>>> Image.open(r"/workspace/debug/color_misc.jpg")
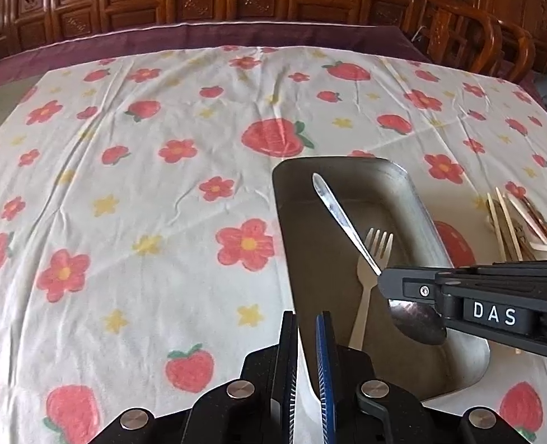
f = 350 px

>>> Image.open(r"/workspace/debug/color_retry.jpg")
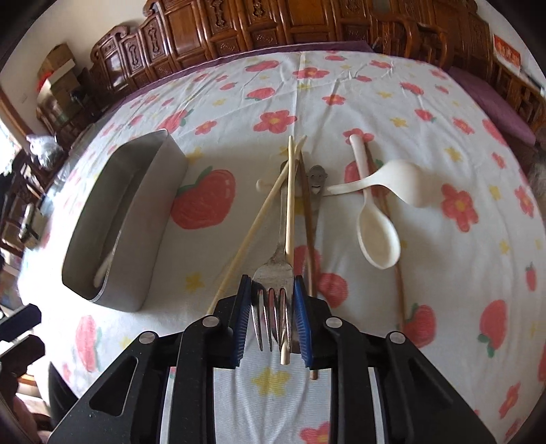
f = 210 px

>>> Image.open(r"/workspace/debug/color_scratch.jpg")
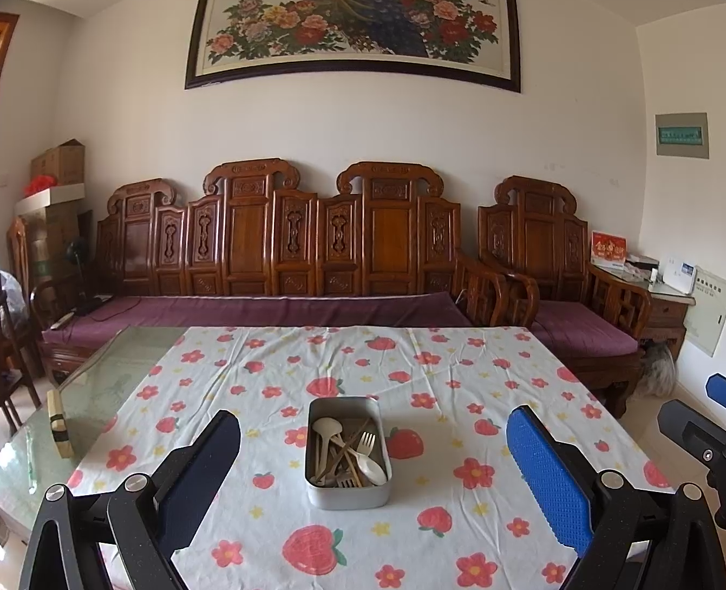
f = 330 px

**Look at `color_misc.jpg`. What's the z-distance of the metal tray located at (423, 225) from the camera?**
Approx. 25.9 cm.

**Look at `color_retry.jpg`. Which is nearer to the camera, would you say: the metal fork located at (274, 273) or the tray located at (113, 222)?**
The metal fork.

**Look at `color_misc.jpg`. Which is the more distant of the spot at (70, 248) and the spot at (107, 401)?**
The spot at (70, 248).

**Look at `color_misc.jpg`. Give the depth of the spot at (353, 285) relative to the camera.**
Approx. 27.0 cm.

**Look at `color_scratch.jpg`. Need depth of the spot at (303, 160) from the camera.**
Approx. 155.0 cm.

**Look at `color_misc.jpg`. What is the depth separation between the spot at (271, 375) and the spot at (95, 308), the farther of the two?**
Approx. 15.7 cm.

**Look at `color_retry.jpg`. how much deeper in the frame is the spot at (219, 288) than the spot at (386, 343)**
Approx. 10.0 cm.

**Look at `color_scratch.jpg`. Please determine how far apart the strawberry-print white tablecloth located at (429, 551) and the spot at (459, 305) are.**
Approx. 120.9 cm.

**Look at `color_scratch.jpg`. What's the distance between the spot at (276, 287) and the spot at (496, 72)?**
Approx. 161.2 cm.

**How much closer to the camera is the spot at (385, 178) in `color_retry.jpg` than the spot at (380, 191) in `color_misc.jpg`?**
15.7 cm.

